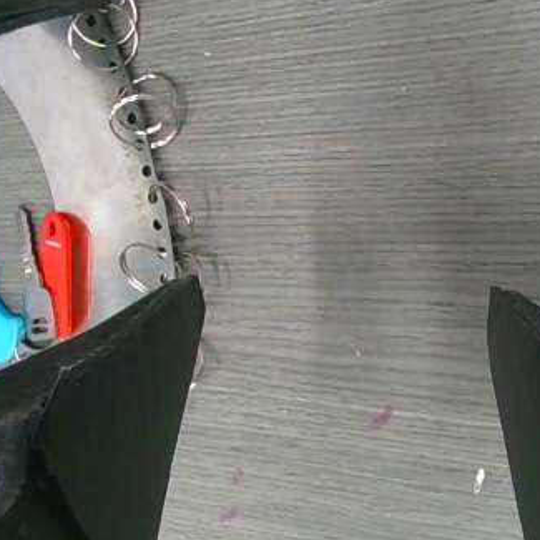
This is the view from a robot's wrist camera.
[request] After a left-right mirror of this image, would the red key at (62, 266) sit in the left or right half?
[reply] Right.
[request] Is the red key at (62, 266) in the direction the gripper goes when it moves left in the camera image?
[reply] Yes.
